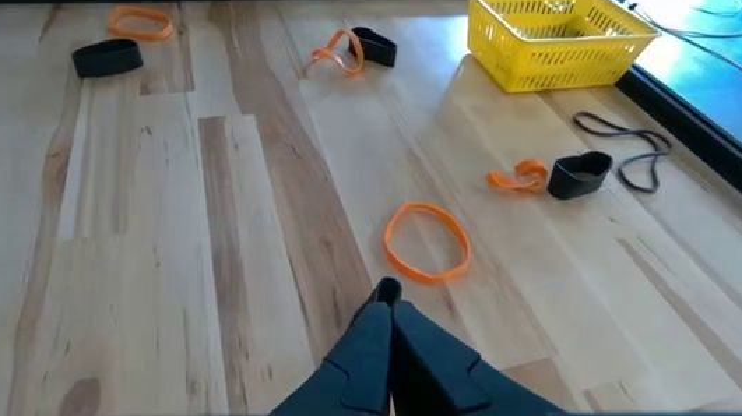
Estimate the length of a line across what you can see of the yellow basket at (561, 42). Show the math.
True size ≈ 16.2 cm
Edges: (468, 41), (649, 41)
Apparent size = 649 − 468 = 181 px
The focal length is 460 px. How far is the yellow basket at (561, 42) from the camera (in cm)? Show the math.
Distance = focal length × true size / apparent size = 460 × 16.2 / 181 = 41.2 cm
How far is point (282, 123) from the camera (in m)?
0.360
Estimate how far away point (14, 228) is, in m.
0.267
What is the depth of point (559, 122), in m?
0.400
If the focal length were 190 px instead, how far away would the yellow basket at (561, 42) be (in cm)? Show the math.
Distance = focal length × true size / apparent size = 190 × 16.2 / 181 = 17.0 cm
